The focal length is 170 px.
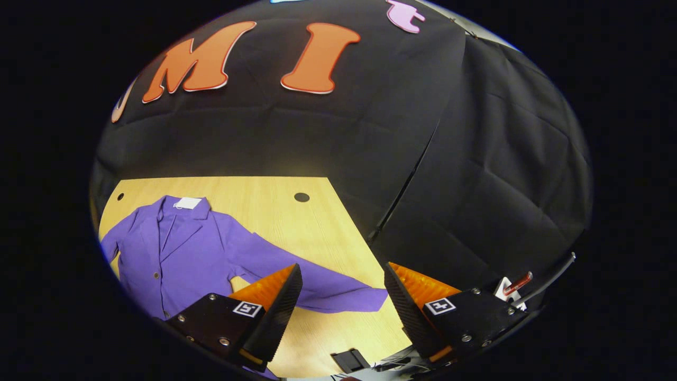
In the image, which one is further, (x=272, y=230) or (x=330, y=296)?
(x=272, y=230)

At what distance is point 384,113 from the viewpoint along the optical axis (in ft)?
1.709

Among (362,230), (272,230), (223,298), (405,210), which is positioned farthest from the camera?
(362,230)

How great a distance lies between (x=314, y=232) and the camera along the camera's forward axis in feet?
1.479

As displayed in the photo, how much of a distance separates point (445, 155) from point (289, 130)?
1.962ft

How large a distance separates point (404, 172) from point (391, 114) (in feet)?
1.148

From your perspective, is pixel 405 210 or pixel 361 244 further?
pixel 405 210

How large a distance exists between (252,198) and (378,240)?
75.8cm

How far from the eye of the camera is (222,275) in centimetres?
24.8

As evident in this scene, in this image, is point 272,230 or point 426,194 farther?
point 426,194

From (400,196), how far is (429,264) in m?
0.429

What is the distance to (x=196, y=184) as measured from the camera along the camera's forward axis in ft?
1.507

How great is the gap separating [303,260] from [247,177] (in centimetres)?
44.1

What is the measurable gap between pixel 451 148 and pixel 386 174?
0.332 meters

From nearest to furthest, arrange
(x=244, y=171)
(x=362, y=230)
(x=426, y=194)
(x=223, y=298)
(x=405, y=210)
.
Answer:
(x=223, y=298) → (x=244, y=171) → (x=426, y=194) → (x=405, y=210) → (x=362, y=230)

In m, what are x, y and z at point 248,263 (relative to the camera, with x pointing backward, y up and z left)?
(-0.303, -0.166, 0.198)

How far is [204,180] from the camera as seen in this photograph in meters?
0.495

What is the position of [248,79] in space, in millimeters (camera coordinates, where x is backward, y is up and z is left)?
(-298, 353, 244)

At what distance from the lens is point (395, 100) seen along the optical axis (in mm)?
485

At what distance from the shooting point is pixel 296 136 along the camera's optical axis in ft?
1.678

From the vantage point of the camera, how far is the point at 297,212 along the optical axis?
505 millimetres

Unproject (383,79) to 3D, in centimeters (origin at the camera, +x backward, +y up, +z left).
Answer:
(-41.3, 42.7, -14.3)

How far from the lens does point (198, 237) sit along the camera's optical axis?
29.1cm
